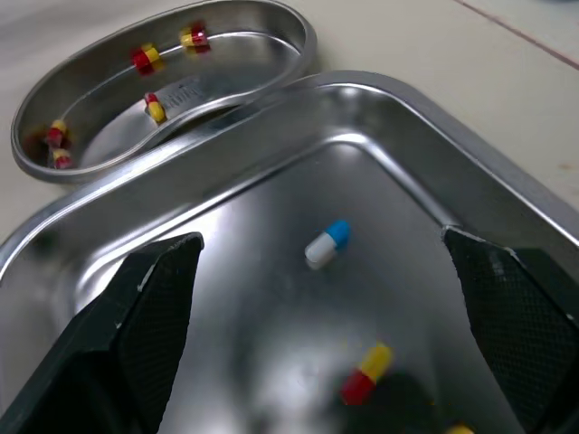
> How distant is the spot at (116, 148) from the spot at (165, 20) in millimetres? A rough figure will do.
About 104 millimeters
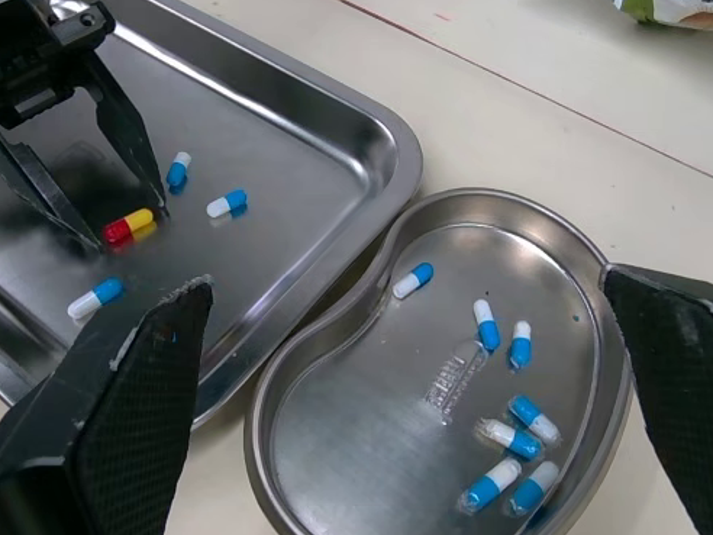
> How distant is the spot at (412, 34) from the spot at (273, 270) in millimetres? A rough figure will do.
About 205 millimeters
